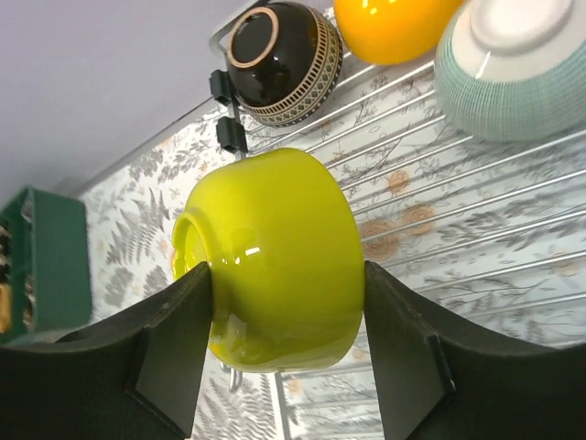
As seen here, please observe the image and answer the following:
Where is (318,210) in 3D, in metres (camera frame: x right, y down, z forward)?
(0.009, -0.005, 0.138)

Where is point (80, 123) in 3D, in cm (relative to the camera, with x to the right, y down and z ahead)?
(-28.5, -13.4, 47.5)

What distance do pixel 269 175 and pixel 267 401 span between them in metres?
0.29

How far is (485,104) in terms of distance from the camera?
21.8cm

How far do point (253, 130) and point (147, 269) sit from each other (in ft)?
0.80

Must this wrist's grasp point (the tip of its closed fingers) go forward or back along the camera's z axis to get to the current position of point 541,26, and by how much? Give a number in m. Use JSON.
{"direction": "forward", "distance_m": 0.036}

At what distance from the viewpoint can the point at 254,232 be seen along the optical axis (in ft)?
0.43

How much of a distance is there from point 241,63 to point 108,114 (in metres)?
0.27

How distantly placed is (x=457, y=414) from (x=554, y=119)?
21.4cm

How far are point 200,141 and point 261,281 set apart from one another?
1.266 ft

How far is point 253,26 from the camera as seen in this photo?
0.30 m

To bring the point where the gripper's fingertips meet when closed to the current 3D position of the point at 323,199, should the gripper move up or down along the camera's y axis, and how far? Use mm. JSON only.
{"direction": "up", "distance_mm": 29}

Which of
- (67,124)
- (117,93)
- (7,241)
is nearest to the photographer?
(117,93)

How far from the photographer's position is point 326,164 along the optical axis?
36.5cm

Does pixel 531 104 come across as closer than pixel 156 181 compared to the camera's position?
Yes

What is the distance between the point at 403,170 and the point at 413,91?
0.241 feet

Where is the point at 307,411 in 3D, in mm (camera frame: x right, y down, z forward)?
(13, 177, 338)

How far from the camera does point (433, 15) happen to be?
25.2 centimetres

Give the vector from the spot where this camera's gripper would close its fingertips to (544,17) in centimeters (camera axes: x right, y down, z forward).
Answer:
(13.1, -12.6, 3.5)

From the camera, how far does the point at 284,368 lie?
0.15m

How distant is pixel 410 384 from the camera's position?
0.288 feet

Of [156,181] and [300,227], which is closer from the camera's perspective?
[300,227]

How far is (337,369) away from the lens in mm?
328

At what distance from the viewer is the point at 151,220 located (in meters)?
0.51

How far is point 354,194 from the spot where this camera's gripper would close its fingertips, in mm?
208

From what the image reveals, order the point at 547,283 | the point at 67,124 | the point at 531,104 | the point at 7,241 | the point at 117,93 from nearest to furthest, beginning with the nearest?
the point at 531,104 < the point at 547,283 < the point at 117,93 < the point at 67,124 < the point at 7,241
